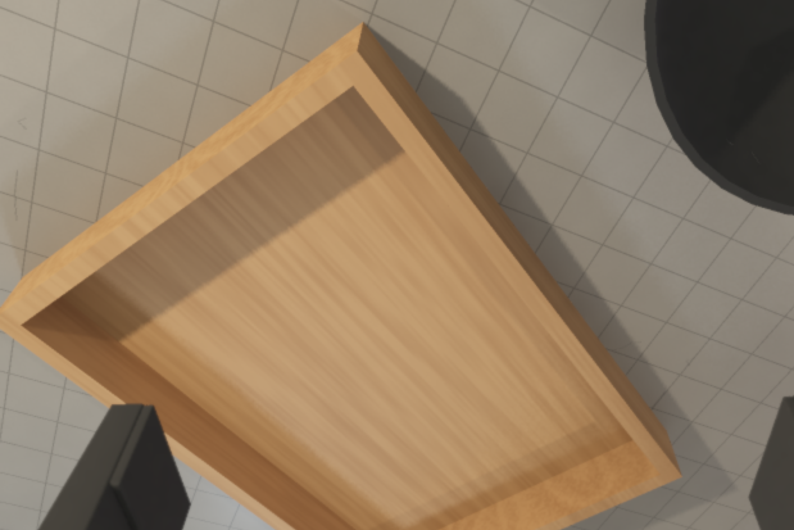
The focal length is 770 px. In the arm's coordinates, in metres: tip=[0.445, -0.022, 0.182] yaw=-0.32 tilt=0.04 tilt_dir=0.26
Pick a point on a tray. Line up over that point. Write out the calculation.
Tray: at (349, 336)
Where the gripper would land: (446, 53)
Error right in the picture: about -0.044 m
Error up in the picture: about -0.115 m
Picture right, in the arm's axes = (cos(yaw), sin(yaw)) = (cos(-0.32), sin(-0.32)) = (0.949, -0.315)
Picture up, in the arm's axes = (-sin(yaw), cos(yaw)) = (0.315, 0.949)
Move = error right * picture right + error up * picture up = -0.044 * (0.949, -0.315) + (-0.115) * (0.315, 0.949) = (-0.078, -0.095) m
Target = tip + move = (0.445, -0.022) + (-0.078, -0.095) = (0.367, -0.117) m
Distance to move = sqrt((-0.078)^2 + (-0.095)^2) = 0.123 m
Lined up already (within 0.02 m)? 0.123 >= 0.02, so no
